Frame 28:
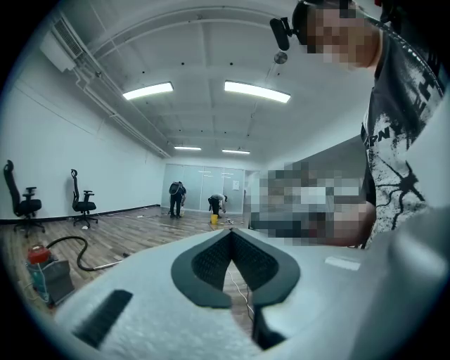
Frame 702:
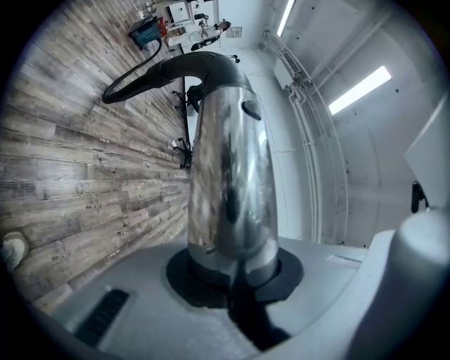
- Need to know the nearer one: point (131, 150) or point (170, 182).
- point (131, 150)
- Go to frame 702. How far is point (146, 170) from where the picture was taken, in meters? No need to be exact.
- about 0.9 metres
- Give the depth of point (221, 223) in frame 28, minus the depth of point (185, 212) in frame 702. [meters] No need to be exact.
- 1.5 metres
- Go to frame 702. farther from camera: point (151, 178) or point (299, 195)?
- point (299, 195)
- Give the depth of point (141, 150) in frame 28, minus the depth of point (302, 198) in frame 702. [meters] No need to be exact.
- 1.2 metres
